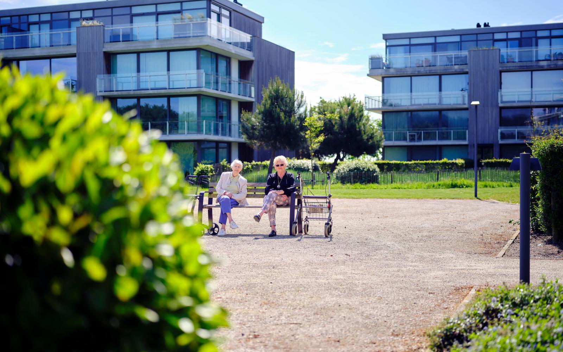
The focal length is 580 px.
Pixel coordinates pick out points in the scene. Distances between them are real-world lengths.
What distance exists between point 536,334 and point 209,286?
2.29m

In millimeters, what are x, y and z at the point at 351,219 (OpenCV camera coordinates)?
(1741, 1078, 14453)

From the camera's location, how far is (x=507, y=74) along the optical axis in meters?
45.9

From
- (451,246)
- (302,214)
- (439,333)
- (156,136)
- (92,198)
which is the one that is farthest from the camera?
(302,214)

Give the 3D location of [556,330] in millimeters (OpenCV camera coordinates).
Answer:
(1653, 925, 3502)

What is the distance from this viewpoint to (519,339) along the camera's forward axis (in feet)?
11.3

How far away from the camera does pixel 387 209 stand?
17234 millimetres

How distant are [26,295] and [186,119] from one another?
35791mm

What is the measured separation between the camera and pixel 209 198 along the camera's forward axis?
489 inches

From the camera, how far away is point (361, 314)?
514 cm

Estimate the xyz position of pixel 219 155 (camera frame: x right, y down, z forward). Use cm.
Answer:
(-418, -141, 3922)

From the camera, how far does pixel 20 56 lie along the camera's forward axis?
3956 cm

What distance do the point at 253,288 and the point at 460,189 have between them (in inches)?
914

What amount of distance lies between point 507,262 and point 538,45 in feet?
147

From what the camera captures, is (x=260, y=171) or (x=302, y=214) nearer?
(x=302, y=214)

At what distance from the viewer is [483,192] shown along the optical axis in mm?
25516

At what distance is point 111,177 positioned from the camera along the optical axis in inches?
73.4

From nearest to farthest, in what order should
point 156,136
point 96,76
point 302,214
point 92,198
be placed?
1. point 92,198
2. point 156,136
3. point 302,214
4. point 96,76

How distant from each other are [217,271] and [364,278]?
5.93 feet

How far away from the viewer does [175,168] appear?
7.64 ft

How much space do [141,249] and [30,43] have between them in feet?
137

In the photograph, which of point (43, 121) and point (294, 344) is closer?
point (43, 121)

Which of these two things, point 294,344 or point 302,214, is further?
point 302,214
